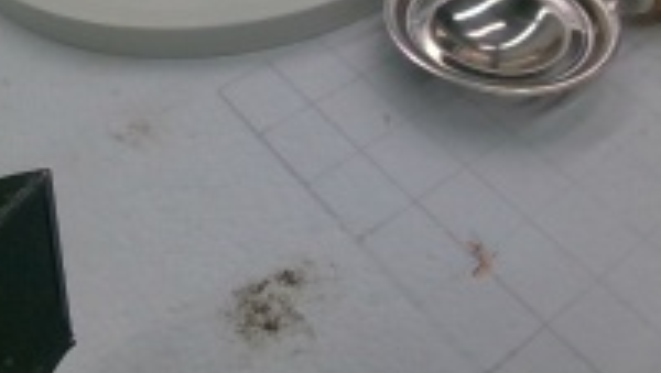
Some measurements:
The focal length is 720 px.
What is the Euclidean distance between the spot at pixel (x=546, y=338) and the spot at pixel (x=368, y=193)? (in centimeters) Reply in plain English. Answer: Between the spot at pixel (x=546, y=338) and the spot at pixel (x=368, y=193), the distance is 6.1 cm.
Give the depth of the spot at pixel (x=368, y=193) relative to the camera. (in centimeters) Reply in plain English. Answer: The spot at pixel (x=368, y=193) appears at a camera distance of 20.0 cm.
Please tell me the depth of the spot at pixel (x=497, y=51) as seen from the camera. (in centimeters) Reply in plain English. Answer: The spot at pixel (x=497, y=51) has a depth from the camera of 21.4 cm.
